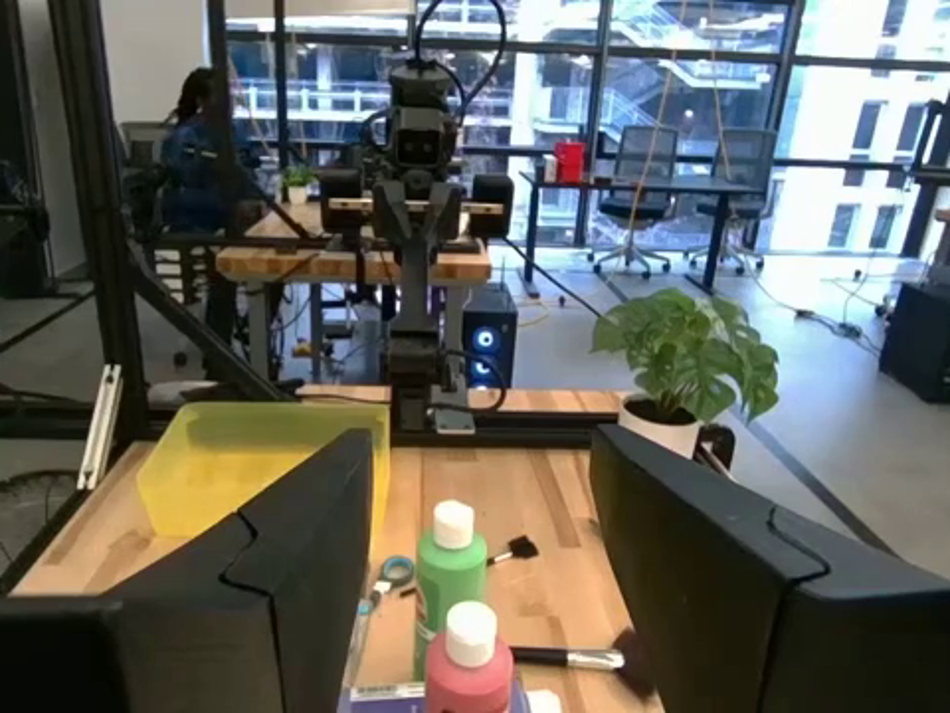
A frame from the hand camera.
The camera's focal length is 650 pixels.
How far must the end effector move forward until its tips are level with the pink bottle near (468,654) in centimeters? A rough figure will do. Use a full sentence.
Moving straight along its axis, the tool tip reaches the level of the pink bottle near (468,654) after 17 centimeters.
Are my fingertips within 44 centimeters of the green bottle near (450,547)?
Yep.
How much should the hand move up or down, in its own frame, to line up with the pink bottle near (468,654) in centimeters? A rough figure will do. Use a full sentence.
The end-effector-frame vertical offset from the gripper line to the pink bottle near (468,654) comes out to 22 centimeters down.
